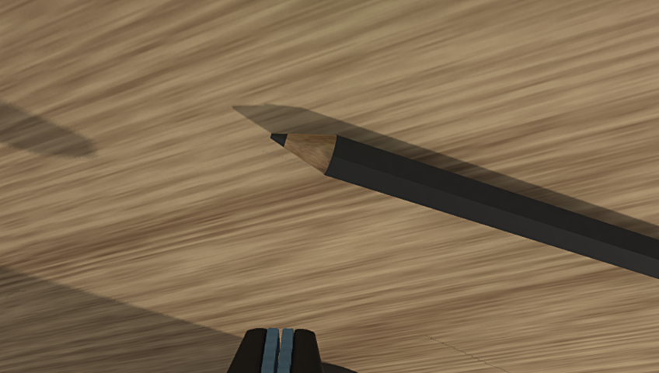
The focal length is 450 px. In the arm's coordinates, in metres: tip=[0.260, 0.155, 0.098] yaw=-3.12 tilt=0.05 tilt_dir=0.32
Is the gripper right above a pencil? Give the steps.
Pencil: at (473, 200)
Where the gripper would land: (299, 227)
Offset right in the image: about 0.040 m
Offset up in the image: about 0.018 m
Image right, in the arm's axes = (cos(yaw), sin(yaw)) = (cos(-3.12), sin(-3.12)) = (-1.000, -0.022)
Image up, in the arm's axes = (-sin(yaw), cos(yaw)) = (0.022, -1.000)
Move = offset right * image right + offset up * image up = 0.040 * (-1.000, -0.022) + 0.018 * (0.022, -1.000) = (-0.040, -0.019) m
Target = tip + move = (0.260, 0.155) + (-0.040, -0.019) = (0.220, 0.136) m
Distance to move = sqrt((-0.040)^2 + (-0.019)^2) = 0.044 m
Lined up (within 0.02 m)? 0.044 >= 0.02, so no
